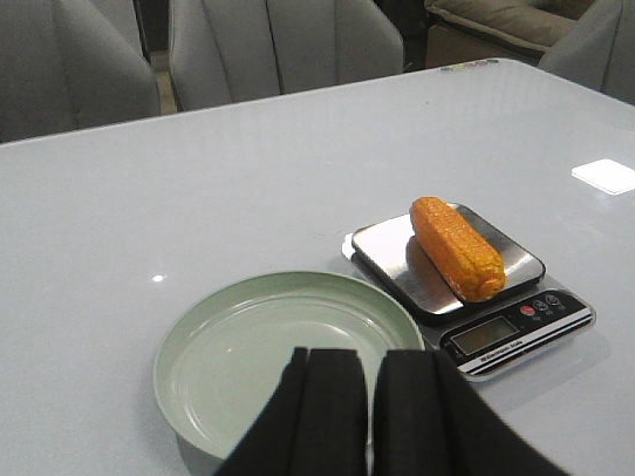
If someone looks at a mirrored copy of this photo, which side, right or left, should they search for the corn?
left
To centre the corn, which direction would be productive to pan, right or left?
right
From which side should air be blown at the plate seen at (222, 360) to move it toward the photo's middle, left or right?
left
